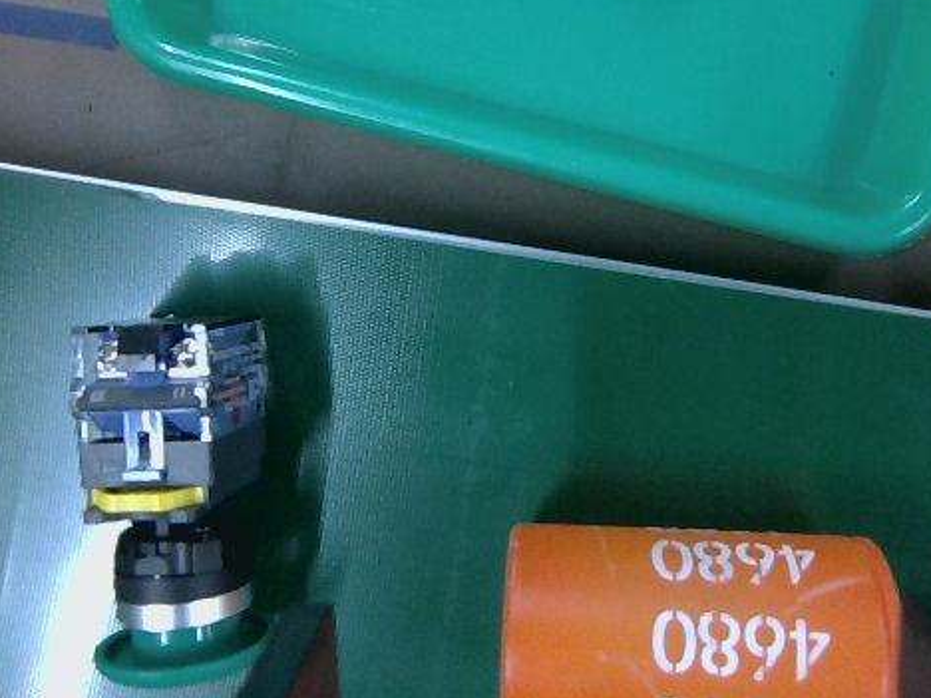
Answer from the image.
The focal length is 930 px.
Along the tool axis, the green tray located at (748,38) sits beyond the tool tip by 0.14 m.
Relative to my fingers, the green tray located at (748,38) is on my right.
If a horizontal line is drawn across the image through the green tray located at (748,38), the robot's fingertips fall below it.
